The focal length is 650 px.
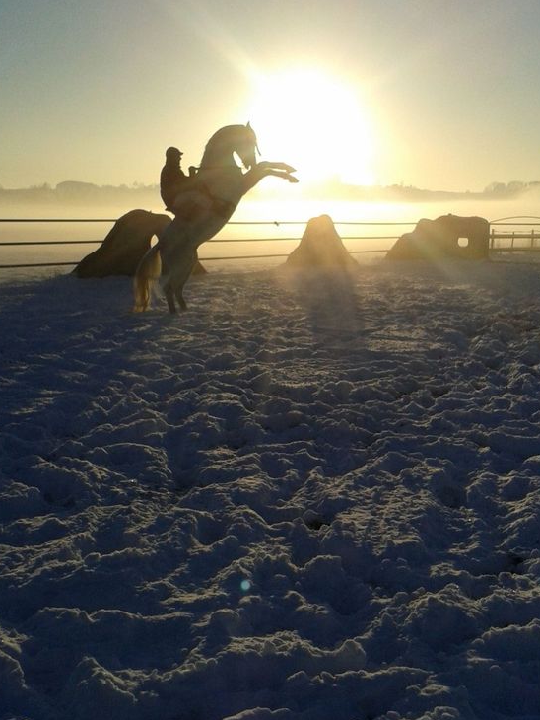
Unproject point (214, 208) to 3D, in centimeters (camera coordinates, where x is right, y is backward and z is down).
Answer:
(-62, -720, -170)

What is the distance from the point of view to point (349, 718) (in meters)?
2.05

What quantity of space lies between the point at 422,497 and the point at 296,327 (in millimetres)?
3904

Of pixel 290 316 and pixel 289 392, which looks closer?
pixel 289 392

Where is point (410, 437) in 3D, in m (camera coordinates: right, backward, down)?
(0.91, -4.16, 0.50)

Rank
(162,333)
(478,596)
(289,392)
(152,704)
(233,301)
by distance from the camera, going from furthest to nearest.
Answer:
(233,301) → (162,333) → (289,392) → (478,596) → (152,704)

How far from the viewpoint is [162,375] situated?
5.28 meters

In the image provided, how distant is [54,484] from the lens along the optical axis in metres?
3.55

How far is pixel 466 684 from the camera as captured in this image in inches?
85.3

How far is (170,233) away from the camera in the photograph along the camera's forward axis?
7.37 metres

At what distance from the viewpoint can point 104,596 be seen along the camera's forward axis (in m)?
2.65

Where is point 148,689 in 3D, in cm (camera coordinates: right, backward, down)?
(-40, -215, 108)

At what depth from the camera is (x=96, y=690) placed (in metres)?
2.12

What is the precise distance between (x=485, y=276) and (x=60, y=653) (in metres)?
12.1

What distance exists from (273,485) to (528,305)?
6233 millimetres

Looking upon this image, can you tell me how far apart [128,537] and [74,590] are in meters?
0.41

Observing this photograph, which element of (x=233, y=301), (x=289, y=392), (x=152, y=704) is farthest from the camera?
(x=233, y=301)

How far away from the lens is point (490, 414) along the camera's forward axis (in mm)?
4501

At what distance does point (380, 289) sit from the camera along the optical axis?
419 inches

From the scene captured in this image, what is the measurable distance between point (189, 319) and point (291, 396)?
10.3 ft

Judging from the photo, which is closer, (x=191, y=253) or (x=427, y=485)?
(x=427, y=485)

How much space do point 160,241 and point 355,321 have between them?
96.6 inches
